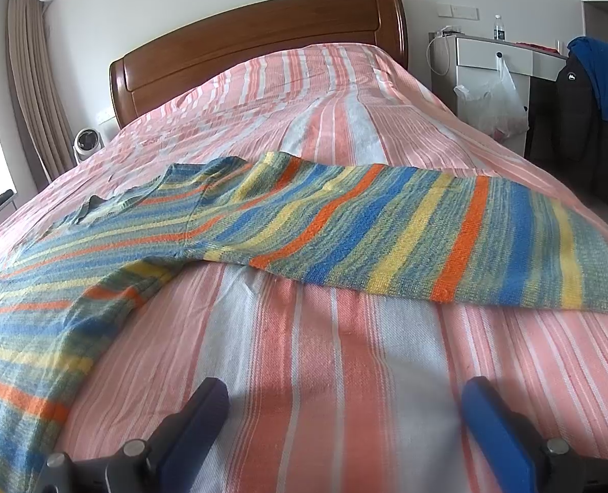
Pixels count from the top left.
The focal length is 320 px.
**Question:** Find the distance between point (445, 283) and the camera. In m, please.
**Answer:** 0.125 m

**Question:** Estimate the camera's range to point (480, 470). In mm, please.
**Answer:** 64 mm

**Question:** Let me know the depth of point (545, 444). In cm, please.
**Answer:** 4.8 cm

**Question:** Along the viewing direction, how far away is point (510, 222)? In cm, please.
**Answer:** 14.8 cm

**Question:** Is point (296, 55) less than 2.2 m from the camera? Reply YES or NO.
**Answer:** YES

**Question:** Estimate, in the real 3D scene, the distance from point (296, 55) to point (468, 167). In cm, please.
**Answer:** 140.3 cm

